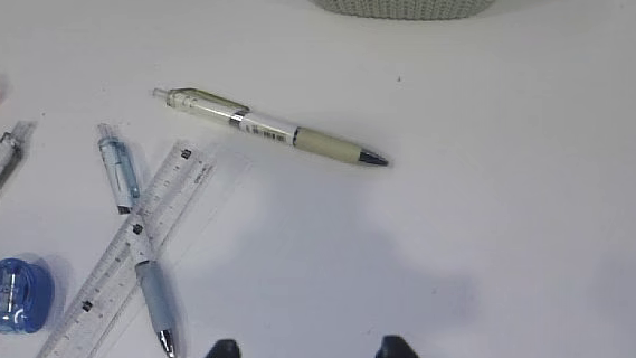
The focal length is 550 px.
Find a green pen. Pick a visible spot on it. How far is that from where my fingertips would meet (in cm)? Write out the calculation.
Where the fingertips would meet: at (302, 353), depth ≈ 12.1 cm
Green pen: at (272, 129), depth ≈ 31.4 cm
Ahead = object depth - fingertip depth = 31.4 - 12.1 = 19.3 cm
Right of the fingertips ≈ -1.9 cm
Down from the fingertips ≈ -8.8 cm
Distance = √(ahead² + right² + down²) = √(19.3² + (-1.9)² + (-8.8)²) = 21.3 cm
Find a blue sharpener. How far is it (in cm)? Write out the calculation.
Position in the image: (12, 294)
Edge pixels: (8, 332), (20, 258)
Apparent size = √((20 - 8)² + (332 - 258)²) = 75 px
Actual size ≈ 4.0 cm
Distance = focal length × actual size / apparent size = 550 × 4.0 / 75 = 29.3 cm
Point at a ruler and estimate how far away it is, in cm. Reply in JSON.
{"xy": [116, 275], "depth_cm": 30.6}
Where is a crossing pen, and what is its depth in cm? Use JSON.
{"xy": [138, 254], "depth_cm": 30.1}
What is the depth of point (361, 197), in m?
0.30
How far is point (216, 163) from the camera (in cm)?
32.1
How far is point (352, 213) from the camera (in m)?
0.30
